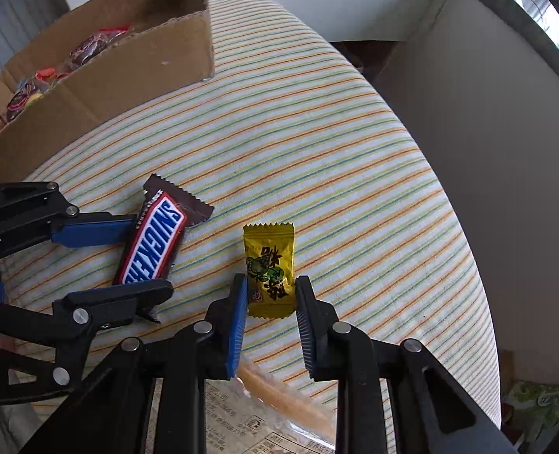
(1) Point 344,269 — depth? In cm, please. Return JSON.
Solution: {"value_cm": 13.4}
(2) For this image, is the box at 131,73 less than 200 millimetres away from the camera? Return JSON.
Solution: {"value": true}
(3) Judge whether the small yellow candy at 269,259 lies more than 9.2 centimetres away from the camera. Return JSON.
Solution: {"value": true}
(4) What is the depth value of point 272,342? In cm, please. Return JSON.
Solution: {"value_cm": 12.0}
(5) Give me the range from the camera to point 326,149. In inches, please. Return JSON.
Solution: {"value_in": 5.8}
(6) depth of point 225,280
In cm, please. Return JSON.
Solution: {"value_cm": 12.6}
